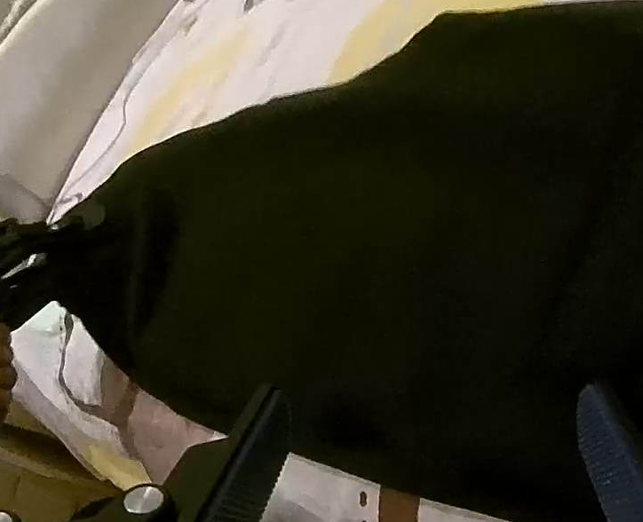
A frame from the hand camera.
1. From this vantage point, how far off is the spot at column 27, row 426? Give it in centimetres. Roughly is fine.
85 cm
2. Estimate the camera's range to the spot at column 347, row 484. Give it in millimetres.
207 mm
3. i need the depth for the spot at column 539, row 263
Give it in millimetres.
169 mm
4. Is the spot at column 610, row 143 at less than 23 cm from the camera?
Yes
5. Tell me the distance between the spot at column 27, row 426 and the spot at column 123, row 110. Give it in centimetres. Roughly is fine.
58 cm
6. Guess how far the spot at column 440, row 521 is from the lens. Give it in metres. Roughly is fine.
0.17 m
